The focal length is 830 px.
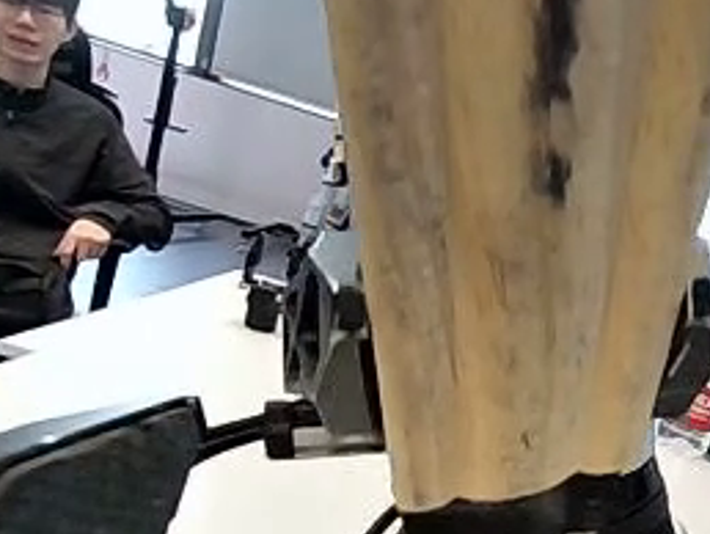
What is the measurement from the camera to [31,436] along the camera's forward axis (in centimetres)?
8.3

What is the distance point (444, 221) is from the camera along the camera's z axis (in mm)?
134

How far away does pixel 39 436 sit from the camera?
3.28 inches

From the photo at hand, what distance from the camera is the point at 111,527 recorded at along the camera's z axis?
0.08m

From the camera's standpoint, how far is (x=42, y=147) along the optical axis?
174.3 cm

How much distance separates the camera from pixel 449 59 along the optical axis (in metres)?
0.12

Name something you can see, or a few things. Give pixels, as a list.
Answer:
- wooden leg (529,92)
